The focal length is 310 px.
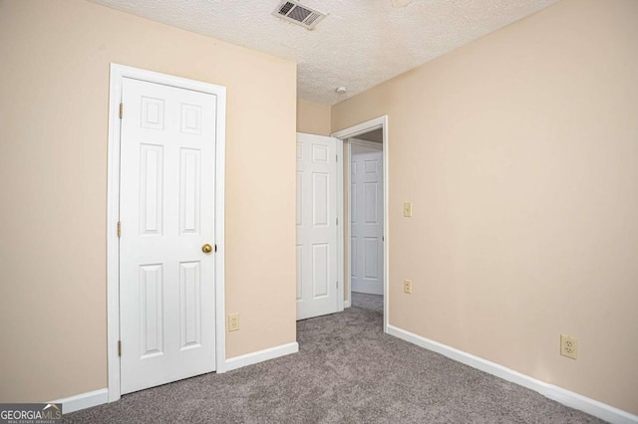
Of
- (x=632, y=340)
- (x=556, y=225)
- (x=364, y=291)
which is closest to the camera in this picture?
(x=632, y=340)

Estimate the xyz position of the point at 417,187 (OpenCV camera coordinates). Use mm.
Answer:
(904, -225, 2842)

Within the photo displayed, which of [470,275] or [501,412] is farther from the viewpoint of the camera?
[470,275]

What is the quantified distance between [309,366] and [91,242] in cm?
175

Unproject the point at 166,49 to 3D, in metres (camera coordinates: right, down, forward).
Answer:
(-1.07, -1.15, 2.18)

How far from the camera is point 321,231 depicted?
367 centimetres

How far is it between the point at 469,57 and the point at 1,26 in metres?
3.03

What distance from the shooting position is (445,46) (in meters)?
2.45

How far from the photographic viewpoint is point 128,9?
201cm

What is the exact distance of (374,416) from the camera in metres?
1.77

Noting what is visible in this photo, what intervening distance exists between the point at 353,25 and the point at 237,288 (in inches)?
83.6

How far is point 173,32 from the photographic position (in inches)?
86.6

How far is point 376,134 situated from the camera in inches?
181

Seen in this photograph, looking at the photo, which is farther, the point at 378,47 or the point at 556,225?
the point at 378,47

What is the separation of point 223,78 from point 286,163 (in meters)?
0.82

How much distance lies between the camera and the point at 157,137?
2.12 meters

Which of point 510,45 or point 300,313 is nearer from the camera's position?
point 510,45

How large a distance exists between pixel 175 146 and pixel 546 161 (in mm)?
2495

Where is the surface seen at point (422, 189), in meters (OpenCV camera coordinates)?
(0.93, -0.20, 2.80)

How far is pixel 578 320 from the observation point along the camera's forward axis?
185cm

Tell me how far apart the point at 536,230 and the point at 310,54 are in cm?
215

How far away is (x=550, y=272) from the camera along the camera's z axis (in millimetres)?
1976

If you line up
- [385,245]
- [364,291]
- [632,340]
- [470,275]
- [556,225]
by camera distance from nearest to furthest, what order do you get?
[632,340], [556,225], [470,275], [385,245], [364,291]
